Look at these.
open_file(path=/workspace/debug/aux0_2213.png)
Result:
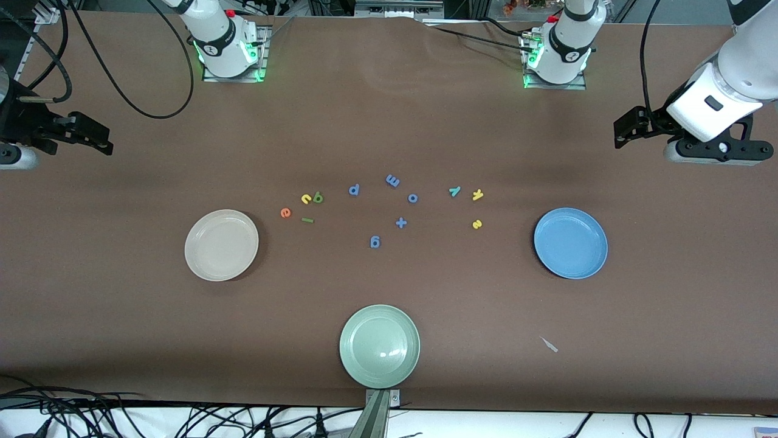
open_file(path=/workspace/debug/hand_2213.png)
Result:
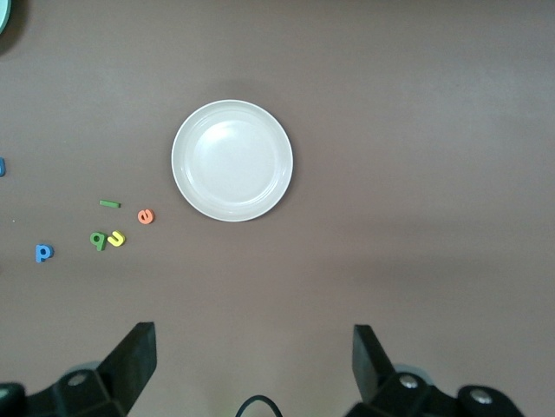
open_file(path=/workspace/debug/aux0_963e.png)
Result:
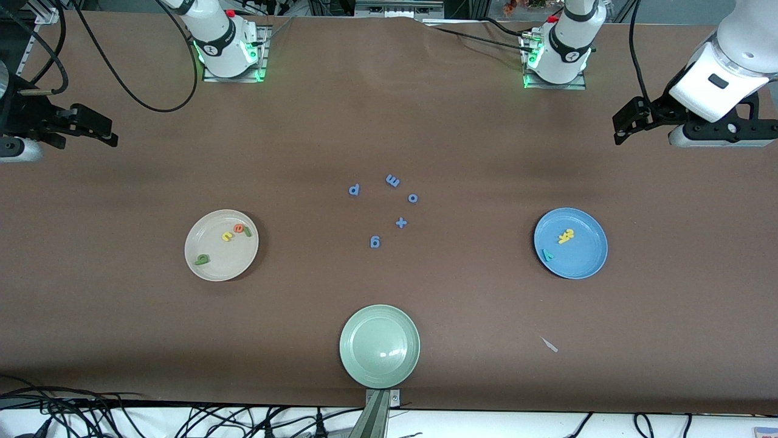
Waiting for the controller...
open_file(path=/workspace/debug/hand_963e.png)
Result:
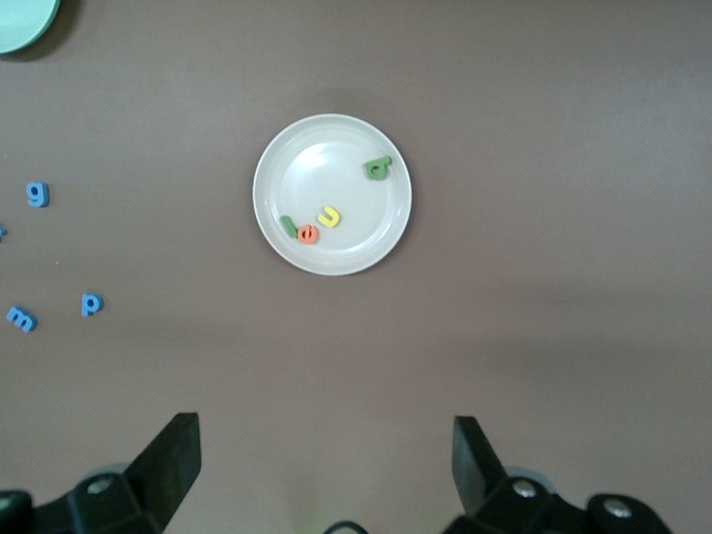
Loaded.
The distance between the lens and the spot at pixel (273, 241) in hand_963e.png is 55.1 cm.
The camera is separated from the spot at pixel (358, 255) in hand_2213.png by 60.6 cm.
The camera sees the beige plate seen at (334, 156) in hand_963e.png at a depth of 54.5 cm.
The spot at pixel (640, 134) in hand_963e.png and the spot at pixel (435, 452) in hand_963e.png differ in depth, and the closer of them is the spot at pixel (640, 134) in hand_963e.png.
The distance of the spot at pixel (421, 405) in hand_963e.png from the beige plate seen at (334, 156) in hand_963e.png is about 36.1 cm.
